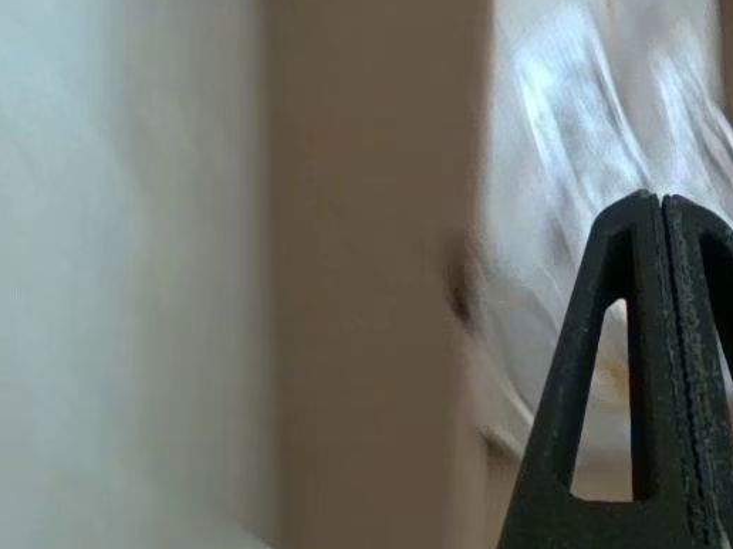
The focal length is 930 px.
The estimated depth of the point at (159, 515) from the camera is 40.8 centimetres.
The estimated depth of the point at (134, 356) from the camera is 38.4 centimetres.
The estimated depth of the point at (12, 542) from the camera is 36.9 centimetres.
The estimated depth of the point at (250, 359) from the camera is 41.4 centimetres.
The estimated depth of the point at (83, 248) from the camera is 36.0 centimetres.
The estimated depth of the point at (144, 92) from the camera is 36.0 centimetres.
